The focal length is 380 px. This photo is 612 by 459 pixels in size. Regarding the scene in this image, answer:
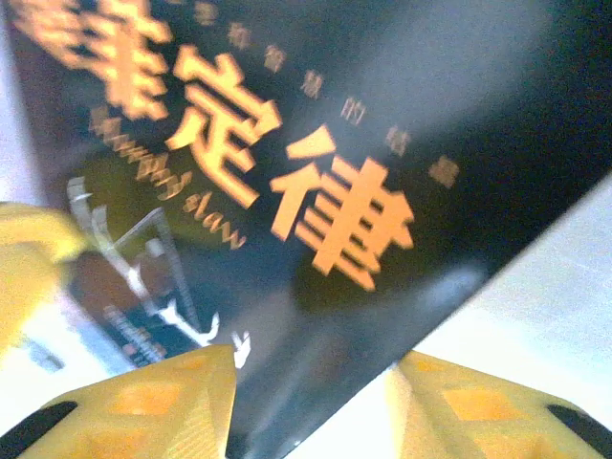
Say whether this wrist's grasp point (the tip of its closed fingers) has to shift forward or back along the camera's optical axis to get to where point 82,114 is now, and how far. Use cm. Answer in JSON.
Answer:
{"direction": "forward", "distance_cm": 2.7}

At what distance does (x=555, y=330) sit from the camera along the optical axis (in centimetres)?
9.1

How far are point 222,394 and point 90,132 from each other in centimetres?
9.5

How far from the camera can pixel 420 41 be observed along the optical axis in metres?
0.059

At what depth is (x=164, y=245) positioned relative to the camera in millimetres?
122

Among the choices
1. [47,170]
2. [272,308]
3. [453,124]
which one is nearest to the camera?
[453,124]

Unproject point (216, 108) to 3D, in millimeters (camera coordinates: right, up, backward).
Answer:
(-20, 28, -89)

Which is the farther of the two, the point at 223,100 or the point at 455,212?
the point at 223,100

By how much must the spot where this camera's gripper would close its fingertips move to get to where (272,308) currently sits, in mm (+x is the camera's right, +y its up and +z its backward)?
(-10, 12, -10)

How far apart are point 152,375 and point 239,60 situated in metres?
0.067

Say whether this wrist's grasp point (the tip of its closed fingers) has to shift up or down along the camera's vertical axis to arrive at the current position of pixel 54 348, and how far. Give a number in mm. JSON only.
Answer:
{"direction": "down", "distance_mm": 78}

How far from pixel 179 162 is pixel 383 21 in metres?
0.065

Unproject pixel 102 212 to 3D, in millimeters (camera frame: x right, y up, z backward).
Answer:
(-73, 6, -136)

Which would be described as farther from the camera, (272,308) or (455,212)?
(272,308)

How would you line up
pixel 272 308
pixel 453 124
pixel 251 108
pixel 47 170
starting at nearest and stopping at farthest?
pixel 453 124 < pixel 251 108 < pixel 272 308 < pixel 47 170

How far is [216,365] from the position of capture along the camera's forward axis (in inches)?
3.07

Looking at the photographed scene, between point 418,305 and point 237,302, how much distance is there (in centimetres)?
5.5

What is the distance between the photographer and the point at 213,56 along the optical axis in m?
0.084

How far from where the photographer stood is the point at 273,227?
0.092 meters

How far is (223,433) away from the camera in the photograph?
82mm

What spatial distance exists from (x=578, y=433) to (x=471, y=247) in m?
0.032

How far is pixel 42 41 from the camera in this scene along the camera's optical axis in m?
0.119

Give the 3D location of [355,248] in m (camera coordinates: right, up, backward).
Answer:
(0.011, -0.004, -0.081)

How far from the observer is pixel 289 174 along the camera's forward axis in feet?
0.274

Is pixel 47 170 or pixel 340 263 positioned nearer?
pixel 340 263

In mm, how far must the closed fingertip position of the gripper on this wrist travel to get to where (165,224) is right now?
62
